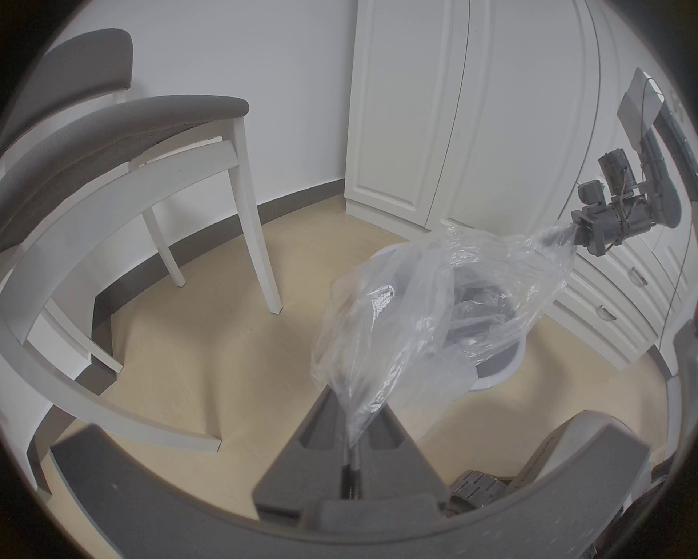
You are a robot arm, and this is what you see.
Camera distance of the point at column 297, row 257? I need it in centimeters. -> It's about 63.6 centimeters away.
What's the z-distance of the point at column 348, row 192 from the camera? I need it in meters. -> The point at column 348, row 192 sits about 0.815 meters away.
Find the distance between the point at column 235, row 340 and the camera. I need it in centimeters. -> Around 39.6 centimeters.
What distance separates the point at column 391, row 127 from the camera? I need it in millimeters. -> 538 millimeters, roughly.
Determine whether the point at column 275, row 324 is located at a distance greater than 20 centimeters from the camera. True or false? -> True.
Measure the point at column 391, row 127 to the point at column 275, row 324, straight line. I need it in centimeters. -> Around 72.9 centimeters.
